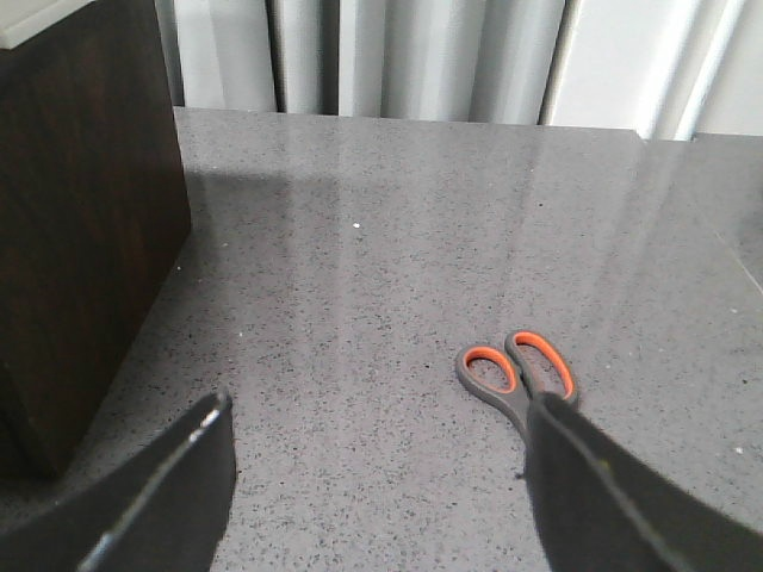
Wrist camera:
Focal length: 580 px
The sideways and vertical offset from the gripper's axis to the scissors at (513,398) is 0.08 m to the right and 0.14 m down.
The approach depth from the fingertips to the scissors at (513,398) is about 0.22 m.
